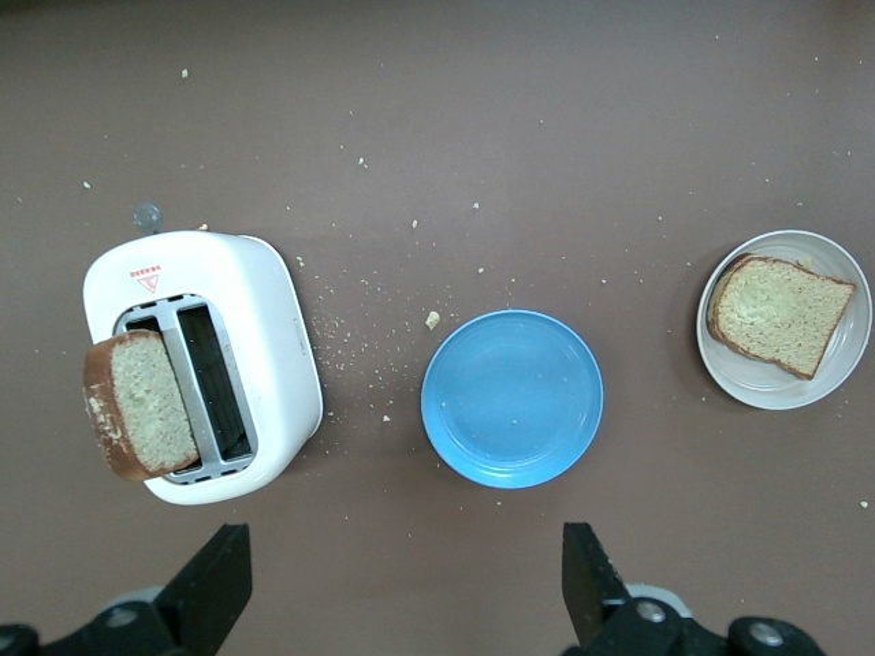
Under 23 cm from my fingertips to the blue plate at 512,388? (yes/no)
No

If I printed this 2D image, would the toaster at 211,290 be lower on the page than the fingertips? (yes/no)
No

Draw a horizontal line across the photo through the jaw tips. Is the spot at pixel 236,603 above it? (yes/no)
No

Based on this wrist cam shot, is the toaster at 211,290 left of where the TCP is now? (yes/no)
Yes

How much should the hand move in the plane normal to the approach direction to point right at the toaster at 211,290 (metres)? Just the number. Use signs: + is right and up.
-0.169, 0.074

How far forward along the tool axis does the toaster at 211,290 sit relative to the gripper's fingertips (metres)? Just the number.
0.253

